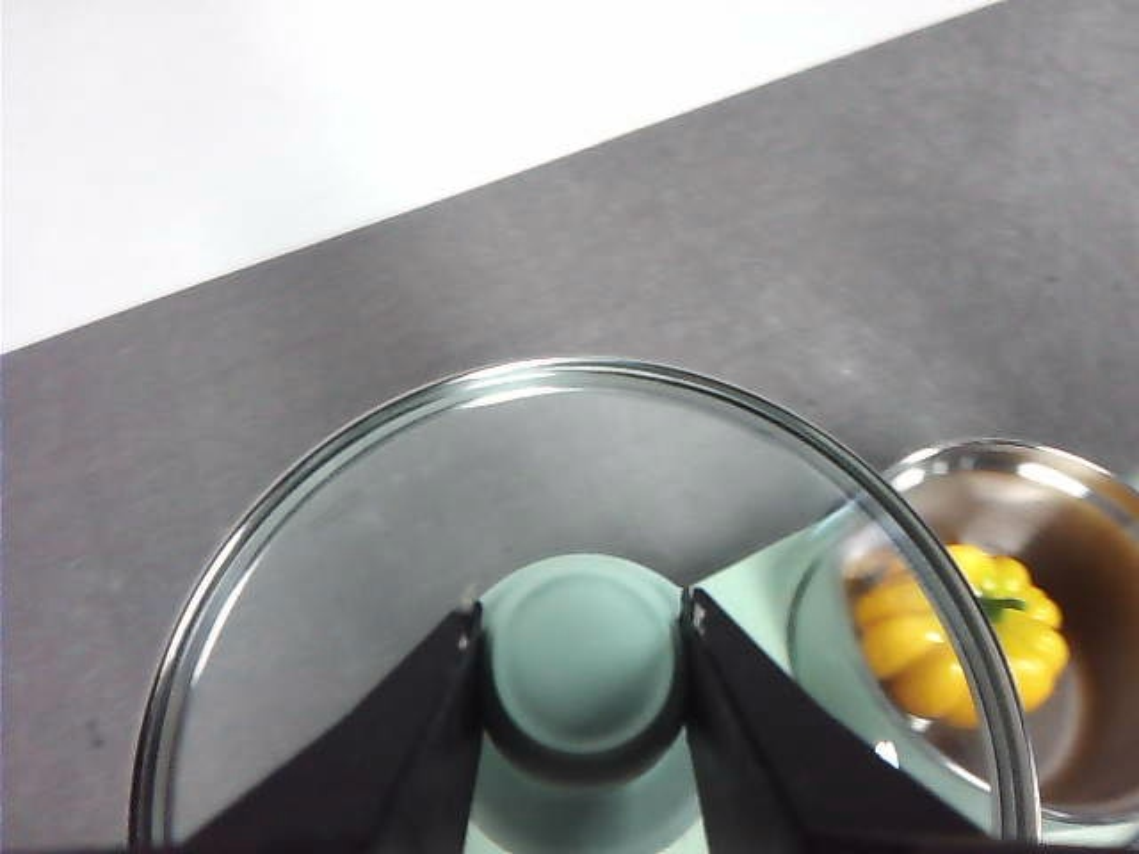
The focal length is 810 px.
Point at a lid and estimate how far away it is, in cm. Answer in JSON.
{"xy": [552, 490], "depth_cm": 46.9}
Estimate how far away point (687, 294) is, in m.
0.58
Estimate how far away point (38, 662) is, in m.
0.44
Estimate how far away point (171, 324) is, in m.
0.56
